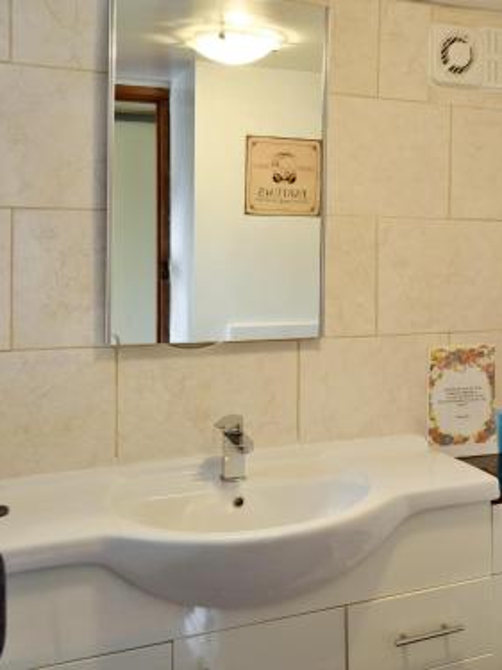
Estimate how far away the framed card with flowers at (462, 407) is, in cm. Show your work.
Edges: (460, 346), (462, 456)
True size ≈ 29.4 cm
Size in the image = sqrt((462 - 460)^2 + (456 - 346)^2) = 110 px
Focal length ≈ 690 px
Distance from the camera = focal length * true size / size in the image = 690 * 29.4 / 110 = 184.4 cm
